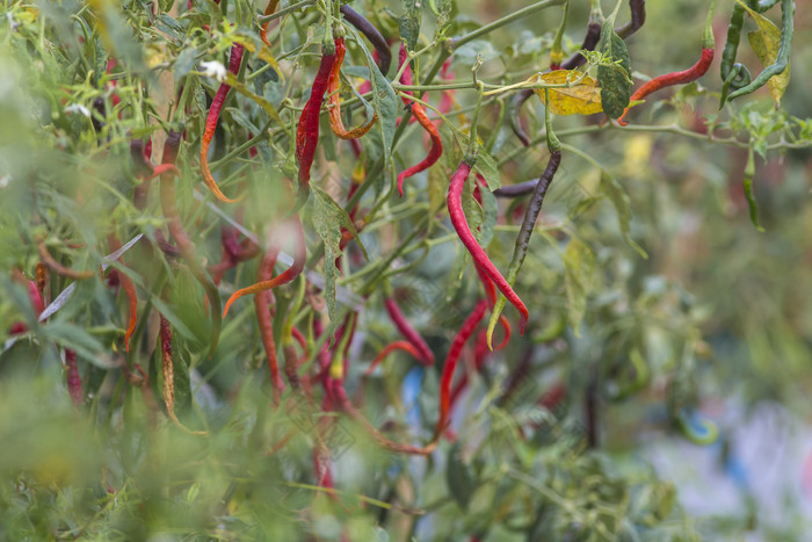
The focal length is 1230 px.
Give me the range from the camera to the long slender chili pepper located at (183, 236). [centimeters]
That's 80.1cm.
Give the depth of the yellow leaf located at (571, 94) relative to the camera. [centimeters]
Maybe 80.9cm.
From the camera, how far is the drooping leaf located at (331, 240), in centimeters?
The depth is 78.6cm.
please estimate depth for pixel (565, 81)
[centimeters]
Estimated at 81.6cm.
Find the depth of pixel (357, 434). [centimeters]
Roughly 103.9cm.
